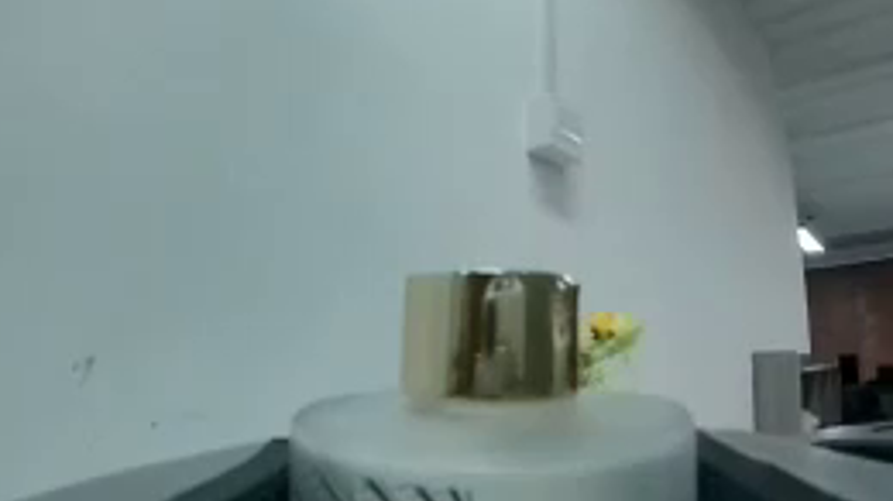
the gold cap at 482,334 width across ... 3 cm
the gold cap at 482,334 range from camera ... 8 cm
